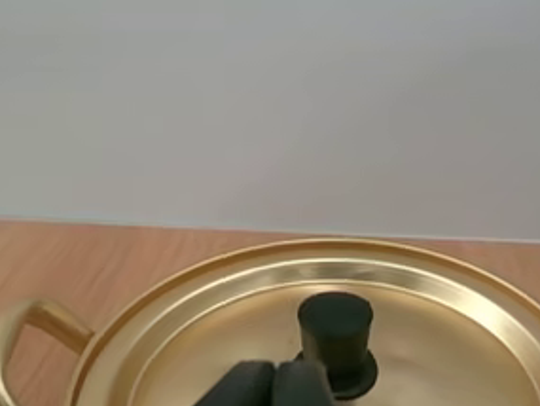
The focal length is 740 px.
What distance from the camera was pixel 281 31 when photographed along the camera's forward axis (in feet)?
1.280

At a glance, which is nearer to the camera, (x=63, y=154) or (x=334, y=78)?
(x=334, y=78)

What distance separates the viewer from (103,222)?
46.3cm

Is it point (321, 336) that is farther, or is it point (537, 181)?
point (537, 181)

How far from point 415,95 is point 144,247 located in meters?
0.177

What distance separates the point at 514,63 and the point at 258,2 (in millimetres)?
138

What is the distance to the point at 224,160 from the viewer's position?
432 mm

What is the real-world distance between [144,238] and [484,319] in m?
0.243

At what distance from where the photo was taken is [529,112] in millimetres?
393

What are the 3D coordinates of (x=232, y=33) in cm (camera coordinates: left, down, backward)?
(1.9, -9.0, -39.4)

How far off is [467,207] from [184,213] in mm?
168

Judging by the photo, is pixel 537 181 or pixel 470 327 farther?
pixel 537 181

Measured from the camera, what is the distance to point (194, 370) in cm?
23.8

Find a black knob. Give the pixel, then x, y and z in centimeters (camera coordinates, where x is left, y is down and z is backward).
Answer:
(336,334), at (-1.9, 3.8, -21.2)

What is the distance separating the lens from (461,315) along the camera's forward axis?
0.256m

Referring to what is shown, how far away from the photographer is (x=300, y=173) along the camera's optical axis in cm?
42.9

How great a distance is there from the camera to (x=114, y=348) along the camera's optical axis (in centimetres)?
24.0

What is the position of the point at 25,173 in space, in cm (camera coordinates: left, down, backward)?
(14.3, -1.7, -45.4)
